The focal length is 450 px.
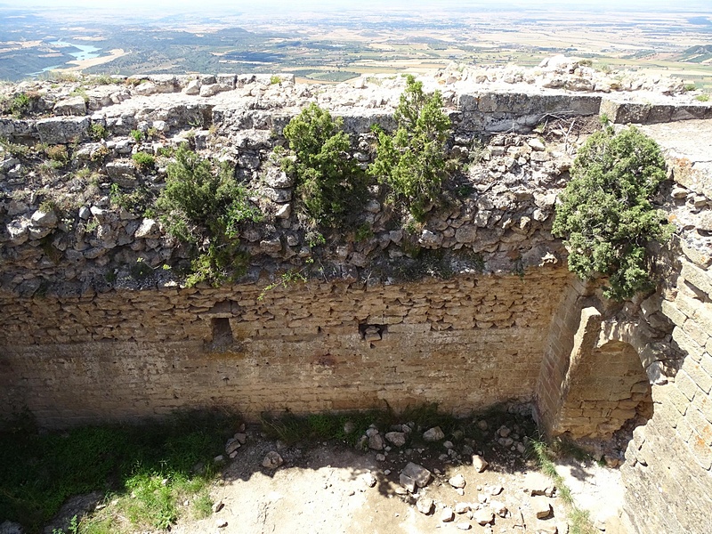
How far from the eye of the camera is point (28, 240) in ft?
19.0

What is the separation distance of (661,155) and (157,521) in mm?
7714

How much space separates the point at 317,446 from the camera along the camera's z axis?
7.02m

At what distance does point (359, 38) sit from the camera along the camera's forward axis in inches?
2689

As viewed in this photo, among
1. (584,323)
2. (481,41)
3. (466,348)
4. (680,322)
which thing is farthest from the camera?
(481,41)

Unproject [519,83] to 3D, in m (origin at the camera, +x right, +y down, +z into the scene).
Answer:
(2.51, -2.83, 6.90)

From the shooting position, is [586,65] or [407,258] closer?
[407,258]

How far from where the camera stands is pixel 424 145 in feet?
18.3

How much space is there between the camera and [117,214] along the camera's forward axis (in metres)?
5.85

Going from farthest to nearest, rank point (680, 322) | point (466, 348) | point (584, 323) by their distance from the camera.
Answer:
point (466, 348)
point (584, 323)
point (680, 322)

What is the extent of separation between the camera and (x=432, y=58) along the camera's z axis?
42.4 metres

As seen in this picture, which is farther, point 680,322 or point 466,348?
point 466,348

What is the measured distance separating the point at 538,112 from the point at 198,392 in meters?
6.48

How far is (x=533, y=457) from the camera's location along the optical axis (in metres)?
6.79

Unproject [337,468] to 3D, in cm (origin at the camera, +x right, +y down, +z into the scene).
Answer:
(-27, 300, 668)

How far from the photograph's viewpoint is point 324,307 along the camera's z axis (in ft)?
20.6

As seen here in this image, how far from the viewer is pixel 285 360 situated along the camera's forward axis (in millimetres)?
6742

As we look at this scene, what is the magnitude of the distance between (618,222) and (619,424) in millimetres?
3511

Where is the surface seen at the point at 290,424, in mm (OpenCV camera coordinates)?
(-1045, 2523, 7160)

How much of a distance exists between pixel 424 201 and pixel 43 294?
5181 millimetres

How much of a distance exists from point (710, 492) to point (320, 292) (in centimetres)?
462

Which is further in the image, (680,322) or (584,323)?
(584,323)

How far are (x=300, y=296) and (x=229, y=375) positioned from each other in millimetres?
1842
